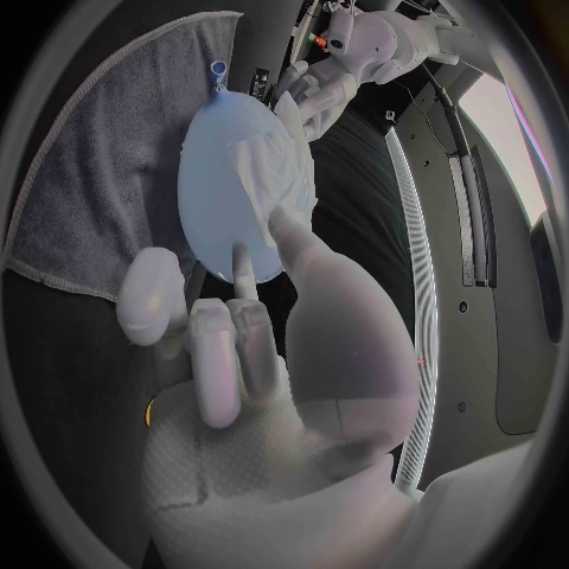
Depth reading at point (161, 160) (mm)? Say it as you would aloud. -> One hundred seventeen millimetres
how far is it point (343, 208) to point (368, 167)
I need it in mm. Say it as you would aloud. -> Seven hundred seventeen millimetres
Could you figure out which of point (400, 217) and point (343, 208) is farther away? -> Point (400, 217)
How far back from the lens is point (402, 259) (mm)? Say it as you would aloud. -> One thousand one hundred fifty-one millimetres
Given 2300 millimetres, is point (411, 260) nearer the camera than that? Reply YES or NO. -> YES
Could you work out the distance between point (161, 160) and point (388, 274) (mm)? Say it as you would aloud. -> One thousand three hundred twenty-three millimetres
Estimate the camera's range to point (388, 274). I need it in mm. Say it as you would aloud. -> One thousand forty-nine millimetres
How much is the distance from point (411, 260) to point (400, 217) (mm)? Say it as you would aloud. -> Three hundred seventy-two millimetres
